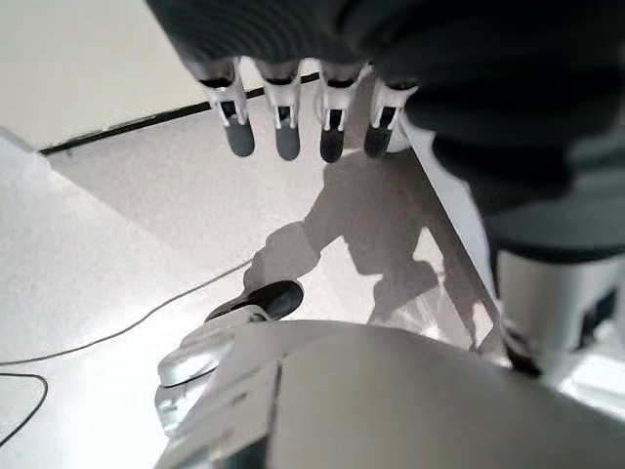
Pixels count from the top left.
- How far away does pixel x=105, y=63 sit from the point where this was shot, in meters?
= 0.492
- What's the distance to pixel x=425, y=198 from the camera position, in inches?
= 29.8
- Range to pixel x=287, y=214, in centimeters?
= 68.4
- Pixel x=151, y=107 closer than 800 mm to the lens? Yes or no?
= Yes.
